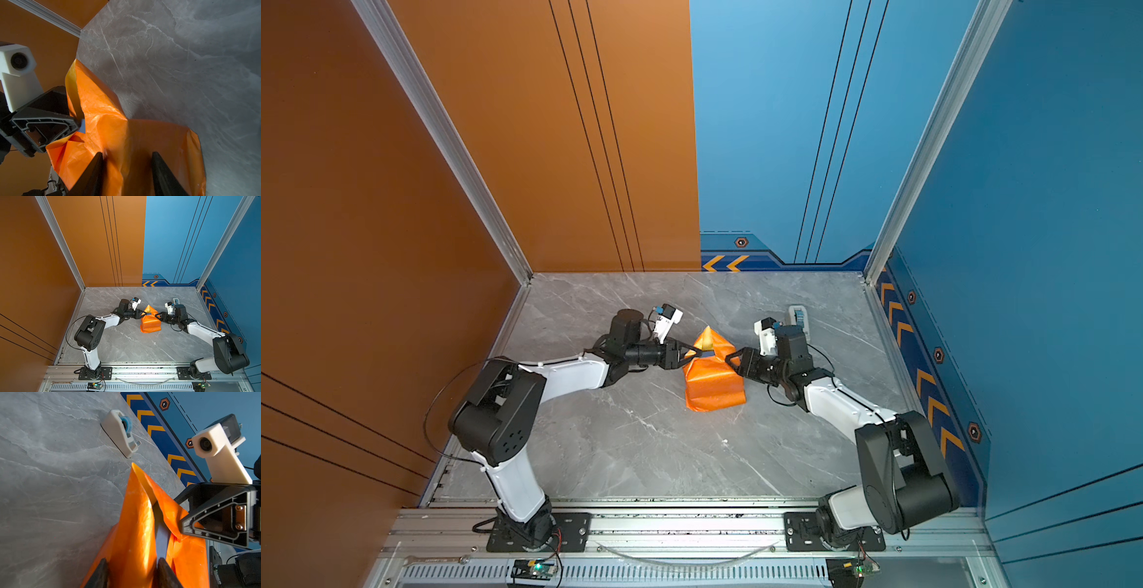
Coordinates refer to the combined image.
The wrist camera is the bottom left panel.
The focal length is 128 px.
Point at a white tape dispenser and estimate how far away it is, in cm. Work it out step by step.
Pixel: (121, 432)
Endpoints: (111, 440), (132, 424)
Size in the image = √((132 - 111)² + (440 - 424)²) = 26 px
Physical size ≈ 6.9 cm
Depth = focal length · physical size / size in the image = 128 · 6.9 / 26 = 34.0 cm
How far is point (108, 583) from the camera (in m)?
0.082
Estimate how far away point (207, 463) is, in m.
0.195
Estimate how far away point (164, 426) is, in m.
0.594
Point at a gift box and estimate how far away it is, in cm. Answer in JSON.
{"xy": [161, 538], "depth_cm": 11.5}
